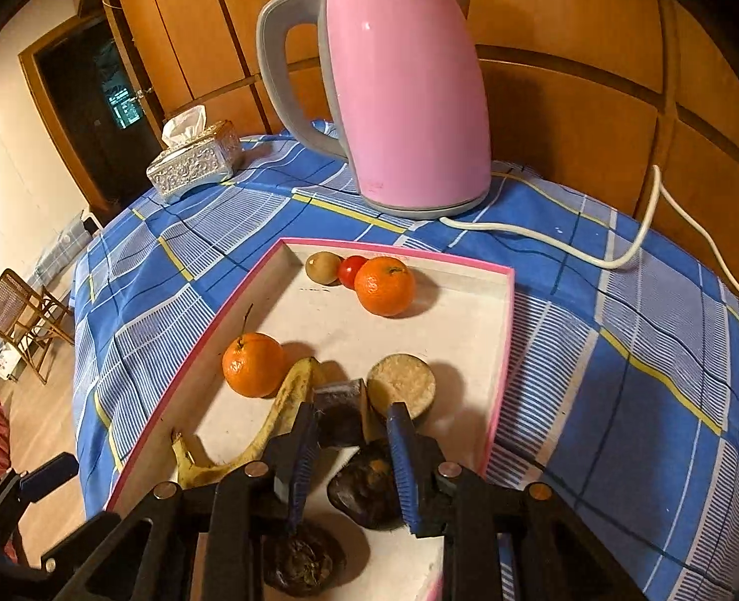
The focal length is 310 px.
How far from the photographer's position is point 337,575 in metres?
0.105

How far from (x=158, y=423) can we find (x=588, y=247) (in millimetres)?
374

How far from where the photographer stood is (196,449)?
0.522ft

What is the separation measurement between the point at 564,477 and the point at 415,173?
0.246m

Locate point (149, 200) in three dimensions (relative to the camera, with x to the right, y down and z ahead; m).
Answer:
(-0.510, -0.250, 0.558)

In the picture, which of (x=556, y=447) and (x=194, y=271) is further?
(x=194, y=271)

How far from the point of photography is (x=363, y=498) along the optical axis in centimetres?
11.0

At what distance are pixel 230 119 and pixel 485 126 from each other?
0.751 m

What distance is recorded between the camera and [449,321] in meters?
0.199

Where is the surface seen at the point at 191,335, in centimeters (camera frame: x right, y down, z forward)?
(-15.6, 2.8, 23.6)

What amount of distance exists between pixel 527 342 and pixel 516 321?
0.018m

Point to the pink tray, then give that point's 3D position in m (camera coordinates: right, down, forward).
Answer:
(501, 350), at (0.075, 0.027, 0.160)

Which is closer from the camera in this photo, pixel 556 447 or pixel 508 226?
pixel 556 447

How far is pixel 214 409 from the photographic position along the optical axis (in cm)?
18.0

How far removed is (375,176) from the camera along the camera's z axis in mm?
263

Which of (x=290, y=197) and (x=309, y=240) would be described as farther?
(x=290, y=197)

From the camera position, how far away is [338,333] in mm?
207

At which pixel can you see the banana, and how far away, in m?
(279,420), 0.142 m

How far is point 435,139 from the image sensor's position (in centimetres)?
22.1
